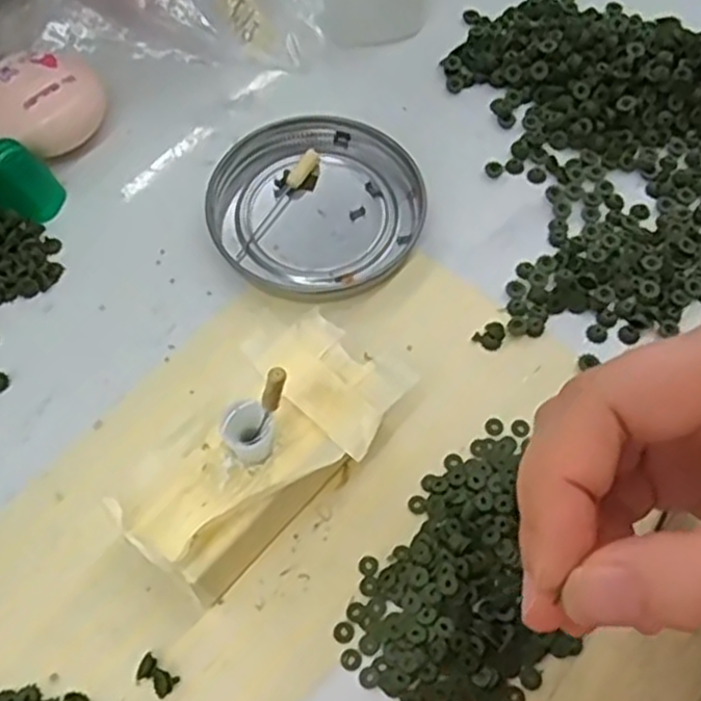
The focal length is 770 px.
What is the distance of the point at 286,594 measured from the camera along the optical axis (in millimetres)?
230

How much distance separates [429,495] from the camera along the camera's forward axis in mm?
241

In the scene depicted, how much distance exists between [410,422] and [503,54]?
0.17 m

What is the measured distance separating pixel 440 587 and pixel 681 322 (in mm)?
127

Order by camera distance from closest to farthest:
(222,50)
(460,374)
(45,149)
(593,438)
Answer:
(593,438) → (460,374) → (45,149) → (222,50)

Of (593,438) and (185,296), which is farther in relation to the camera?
(185,296)

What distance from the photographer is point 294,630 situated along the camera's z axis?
0.23 m

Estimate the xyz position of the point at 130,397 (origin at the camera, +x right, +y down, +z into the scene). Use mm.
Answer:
(-75, 16, 261)

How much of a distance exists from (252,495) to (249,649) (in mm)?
50

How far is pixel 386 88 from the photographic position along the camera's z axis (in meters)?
0.32

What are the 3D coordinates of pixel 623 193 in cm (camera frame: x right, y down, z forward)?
(10.4, -6.0, 29.5)

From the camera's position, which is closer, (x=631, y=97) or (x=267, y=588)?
(x=267, y=588)

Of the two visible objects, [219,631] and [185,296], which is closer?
[219,631]

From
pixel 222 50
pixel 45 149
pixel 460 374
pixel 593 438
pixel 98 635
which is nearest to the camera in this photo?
pixel 593 438

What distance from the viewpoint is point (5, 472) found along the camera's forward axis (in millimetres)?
249

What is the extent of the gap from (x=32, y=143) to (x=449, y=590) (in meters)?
0.22

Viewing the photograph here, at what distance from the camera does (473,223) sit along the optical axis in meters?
0.29

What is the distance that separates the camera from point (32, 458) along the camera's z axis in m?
0.25

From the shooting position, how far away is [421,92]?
32.3 centimetres

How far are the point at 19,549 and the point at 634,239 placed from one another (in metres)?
0.24

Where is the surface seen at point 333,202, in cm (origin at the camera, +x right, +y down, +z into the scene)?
(-0.7, -5.7, 29.6)

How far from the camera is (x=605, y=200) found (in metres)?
0.29

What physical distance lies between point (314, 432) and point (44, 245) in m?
0.14
